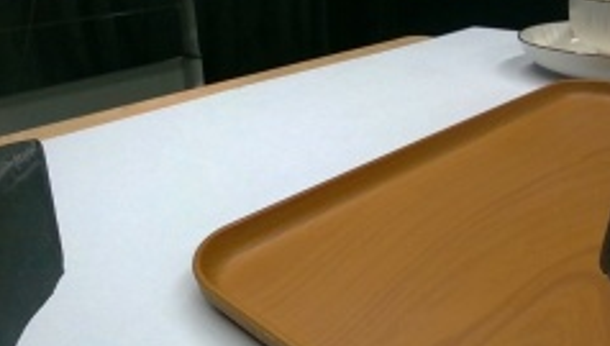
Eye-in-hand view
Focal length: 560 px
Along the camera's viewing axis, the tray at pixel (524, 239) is 250mm out.
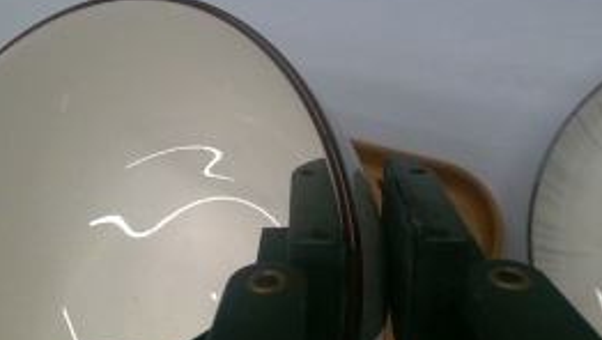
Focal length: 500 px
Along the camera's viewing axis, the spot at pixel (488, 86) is 256mm out.
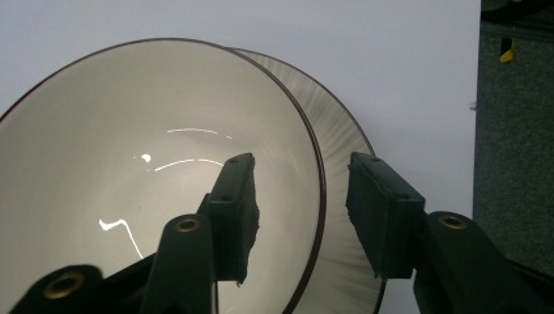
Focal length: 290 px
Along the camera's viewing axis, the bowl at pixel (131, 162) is 168mm out.
